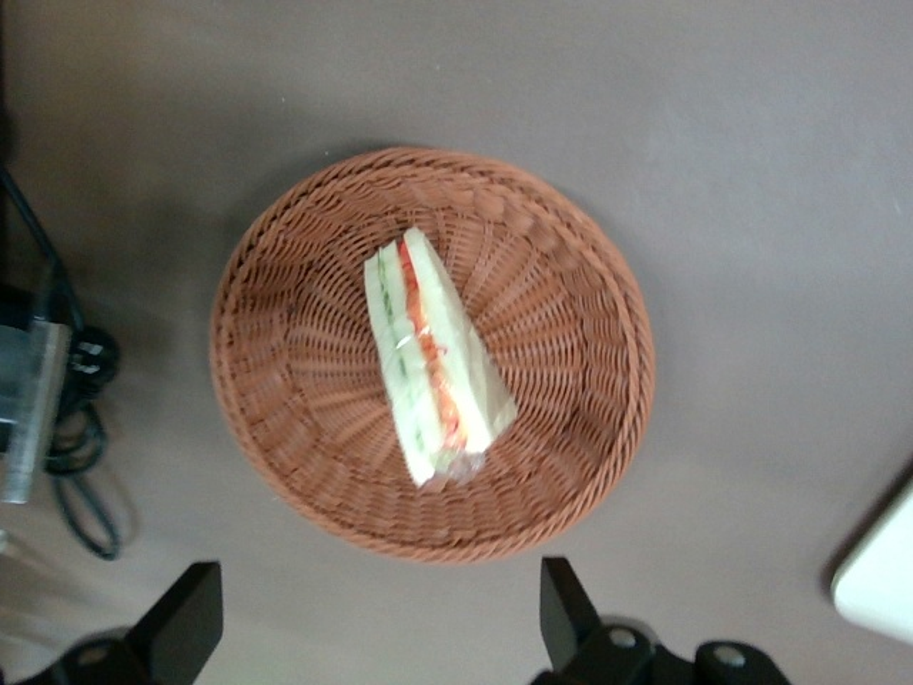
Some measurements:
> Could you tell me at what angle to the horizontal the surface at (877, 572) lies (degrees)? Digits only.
4
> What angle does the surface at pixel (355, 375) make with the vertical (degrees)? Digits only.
85
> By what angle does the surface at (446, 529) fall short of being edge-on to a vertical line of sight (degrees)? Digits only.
31
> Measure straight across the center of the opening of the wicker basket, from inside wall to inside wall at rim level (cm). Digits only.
27.2
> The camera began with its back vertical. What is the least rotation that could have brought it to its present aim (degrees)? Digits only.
69
